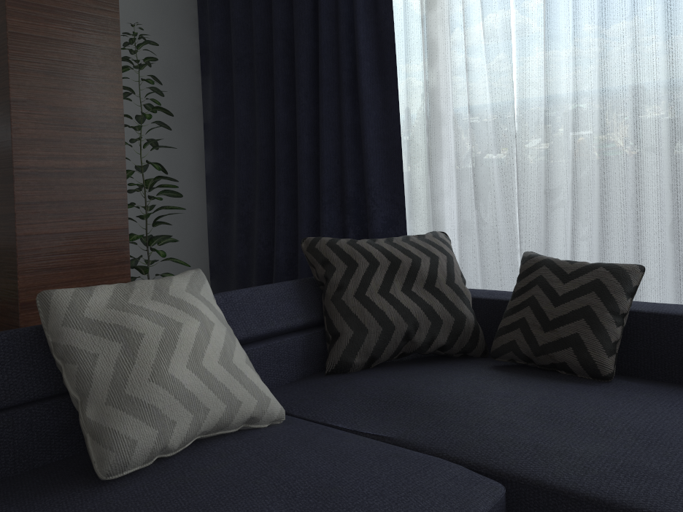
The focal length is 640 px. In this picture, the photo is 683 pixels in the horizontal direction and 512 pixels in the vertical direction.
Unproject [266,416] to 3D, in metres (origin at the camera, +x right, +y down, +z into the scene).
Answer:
(-0.18, 0.39, 1.63)

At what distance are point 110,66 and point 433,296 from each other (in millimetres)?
1635

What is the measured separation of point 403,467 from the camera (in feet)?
4.59

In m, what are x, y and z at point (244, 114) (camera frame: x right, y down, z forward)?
(-0.60, -0.88, 3.95)

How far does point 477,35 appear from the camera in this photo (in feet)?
9.64

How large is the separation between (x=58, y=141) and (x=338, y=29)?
5.22ft

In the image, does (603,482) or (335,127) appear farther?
(335,127)

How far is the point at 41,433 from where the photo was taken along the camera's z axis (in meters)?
1.51

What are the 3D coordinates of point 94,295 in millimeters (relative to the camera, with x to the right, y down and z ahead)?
(-583, 91, 1545)

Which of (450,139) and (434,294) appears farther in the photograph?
(450,139)

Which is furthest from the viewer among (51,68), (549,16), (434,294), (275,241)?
(275,241)

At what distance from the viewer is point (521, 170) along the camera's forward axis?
112 inches

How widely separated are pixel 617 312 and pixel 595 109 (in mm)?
1102

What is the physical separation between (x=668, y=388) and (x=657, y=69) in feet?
4.36

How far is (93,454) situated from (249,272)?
275cm

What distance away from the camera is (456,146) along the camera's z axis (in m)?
3.05

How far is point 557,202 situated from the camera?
2752mm

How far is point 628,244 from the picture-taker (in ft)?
8.53

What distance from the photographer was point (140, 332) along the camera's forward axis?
150cm

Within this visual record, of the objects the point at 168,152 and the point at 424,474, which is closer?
the point at 424,474

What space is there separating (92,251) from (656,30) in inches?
95.1

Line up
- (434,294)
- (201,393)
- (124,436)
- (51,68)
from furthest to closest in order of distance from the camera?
1. (51,68)
2. (434,294)
3. (201,393)
4. (124,436)

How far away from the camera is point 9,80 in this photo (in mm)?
2352
